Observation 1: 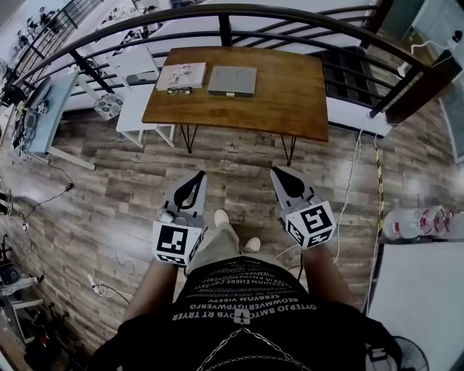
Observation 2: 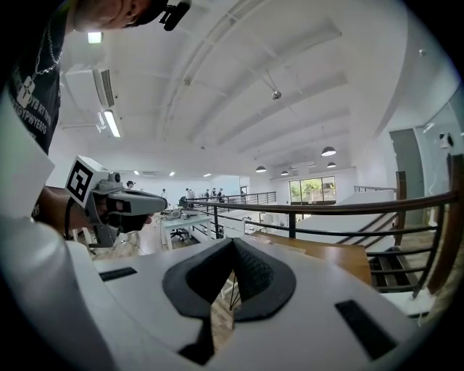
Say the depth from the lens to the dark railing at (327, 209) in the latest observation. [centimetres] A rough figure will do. I'd estimate 73 cm.
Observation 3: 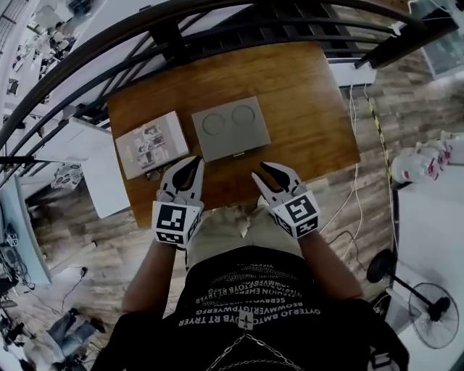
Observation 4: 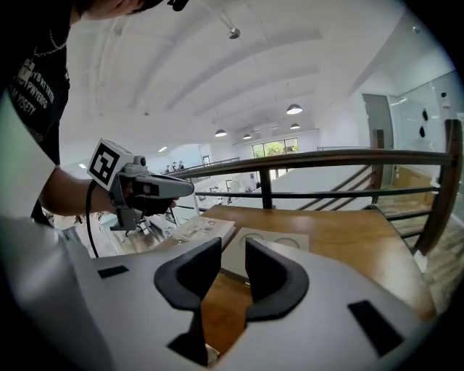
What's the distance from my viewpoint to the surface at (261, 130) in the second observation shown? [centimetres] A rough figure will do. 442 cm or so.
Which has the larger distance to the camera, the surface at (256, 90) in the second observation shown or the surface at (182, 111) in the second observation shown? The surface at (182, 111) in the second observation shown, it's more distant.
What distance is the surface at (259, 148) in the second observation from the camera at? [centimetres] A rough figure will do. That's 580 cm.
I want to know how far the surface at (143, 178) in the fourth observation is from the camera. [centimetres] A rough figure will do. It's about 15 cm away.
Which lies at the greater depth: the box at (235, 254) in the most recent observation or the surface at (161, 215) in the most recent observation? It would be the surface at (161, 215) in the most recent observation.
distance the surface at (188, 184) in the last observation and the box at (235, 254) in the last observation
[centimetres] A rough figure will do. Around 25 cm.
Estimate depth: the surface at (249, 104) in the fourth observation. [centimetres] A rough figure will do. Around 452 cm.
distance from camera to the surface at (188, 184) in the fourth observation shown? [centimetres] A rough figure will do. Roughly 19 cm.
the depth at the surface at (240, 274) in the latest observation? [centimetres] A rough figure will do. It's 23 cm away.
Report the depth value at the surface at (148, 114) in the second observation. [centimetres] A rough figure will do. 249 cm from the camera.
